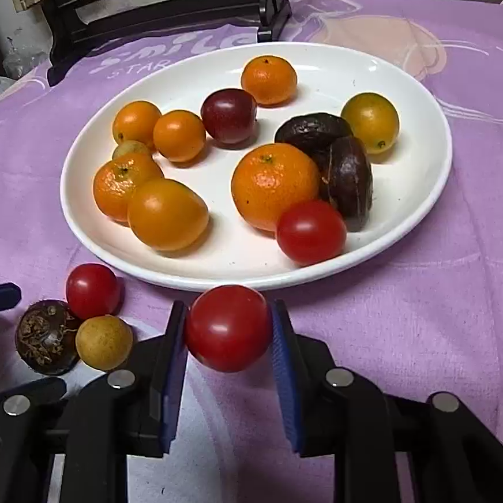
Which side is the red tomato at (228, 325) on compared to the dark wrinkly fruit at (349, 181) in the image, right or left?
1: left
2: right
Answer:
1: left
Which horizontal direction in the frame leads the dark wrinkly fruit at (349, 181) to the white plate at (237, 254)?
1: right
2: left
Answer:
2: left
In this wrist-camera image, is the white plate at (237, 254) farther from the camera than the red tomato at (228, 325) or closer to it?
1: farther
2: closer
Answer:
1: farther
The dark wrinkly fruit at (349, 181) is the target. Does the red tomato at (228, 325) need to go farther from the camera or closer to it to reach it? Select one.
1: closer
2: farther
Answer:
2: farther
